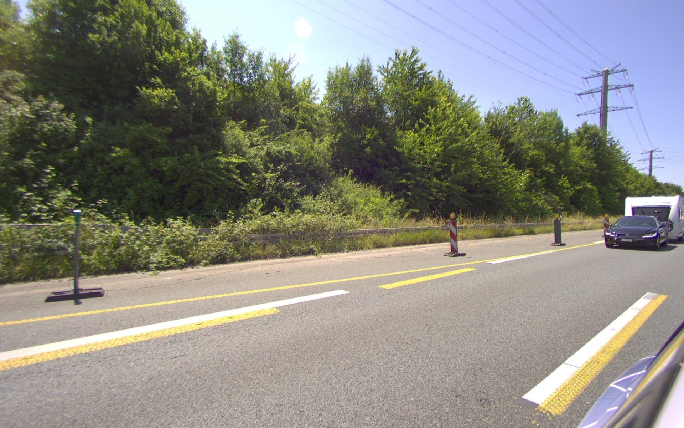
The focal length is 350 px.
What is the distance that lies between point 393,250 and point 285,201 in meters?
5.48

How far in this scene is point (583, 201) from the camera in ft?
143

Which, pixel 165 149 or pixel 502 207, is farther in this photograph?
pixel 502 207

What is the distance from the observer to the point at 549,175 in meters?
40.8

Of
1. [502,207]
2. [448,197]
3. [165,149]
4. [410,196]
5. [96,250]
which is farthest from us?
[502,207]

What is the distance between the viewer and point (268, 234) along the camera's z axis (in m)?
12.2

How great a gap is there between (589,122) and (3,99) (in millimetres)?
73721

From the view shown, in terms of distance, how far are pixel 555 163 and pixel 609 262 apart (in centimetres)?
3588

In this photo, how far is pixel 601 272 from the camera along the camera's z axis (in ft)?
29.1

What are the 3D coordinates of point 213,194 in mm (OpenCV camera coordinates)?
(-4865, -562, 13922)

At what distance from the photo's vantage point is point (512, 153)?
3363cm

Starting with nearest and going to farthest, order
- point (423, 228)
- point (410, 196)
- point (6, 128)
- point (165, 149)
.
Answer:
point (6, 128) < point (165, 149) < point (423, 228) < point (410, 196)

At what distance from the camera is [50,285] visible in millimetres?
7108

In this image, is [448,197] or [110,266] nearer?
[110,266]

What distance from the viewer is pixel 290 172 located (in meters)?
17.4

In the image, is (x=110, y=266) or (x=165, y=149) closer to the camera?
(x=110, y=266)

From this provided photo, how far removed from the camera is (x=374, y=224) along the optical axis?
17.8 m

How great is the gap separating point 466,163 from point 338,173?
10302 millimetres

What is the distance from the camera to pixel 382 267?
30.9 feet

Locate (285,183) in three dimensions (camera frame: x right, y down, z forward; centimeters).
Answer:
(-239, -115, 1628)

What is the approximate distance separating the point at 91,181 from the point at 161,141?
2.65 meters

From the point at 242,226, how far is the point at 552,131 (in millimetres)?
51440

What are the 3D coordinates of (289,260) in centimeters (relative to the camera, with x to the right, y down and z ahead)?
(-150, 150, 1097)
